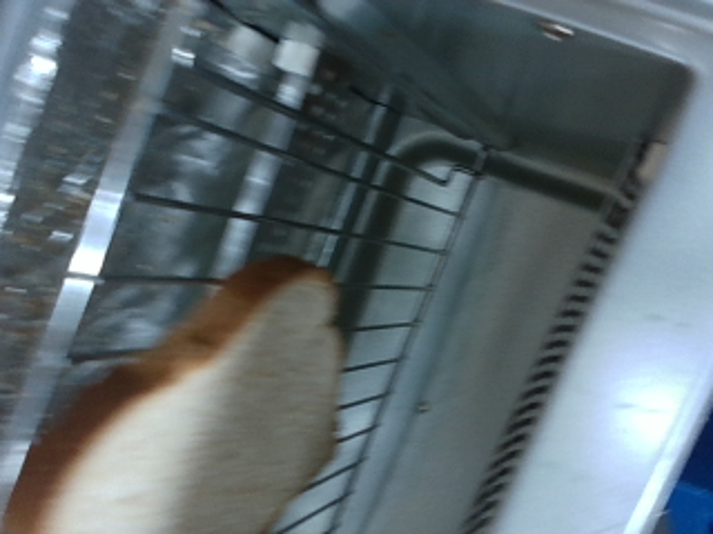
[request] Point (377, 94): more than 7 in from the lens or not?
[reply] Yes
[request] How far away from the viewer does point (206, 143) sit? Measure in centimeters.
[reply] Roughly 25 cm from the viewpoint.
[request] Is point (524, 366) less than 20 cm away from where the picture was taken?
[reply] No
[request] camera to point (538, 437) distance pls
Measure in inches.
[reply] Estimated at 5 in.
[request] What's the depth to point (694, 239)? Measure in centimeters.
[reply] About 11 cm.
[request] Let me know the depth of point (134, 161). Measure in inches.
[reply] Around 5 in.
